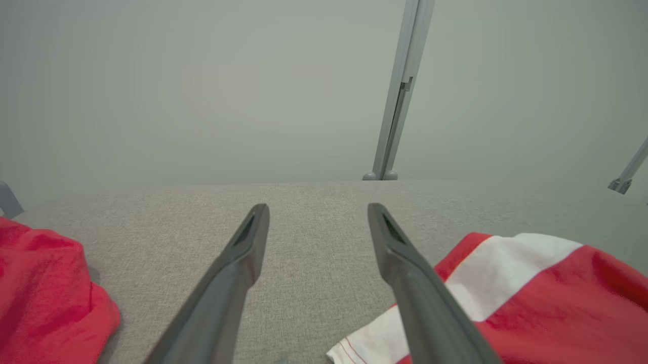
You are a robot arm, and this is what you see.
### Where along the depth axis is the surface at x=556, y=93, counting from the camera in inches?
27.5 in

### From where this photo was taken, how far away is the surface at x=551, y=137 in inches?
30.5 in

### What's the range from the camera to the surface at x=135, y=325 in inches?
6.9 in

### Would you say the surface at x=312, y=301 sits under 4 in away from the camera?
no

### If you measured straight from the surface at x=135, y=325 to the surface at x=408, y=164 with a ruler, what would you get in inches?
28.8 in

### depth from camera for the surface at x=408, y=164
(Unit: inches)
30.0 in

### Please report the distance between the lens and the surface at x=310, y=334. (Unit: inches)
7.0 in

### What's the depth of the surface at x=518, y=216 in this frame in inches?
13.4 in

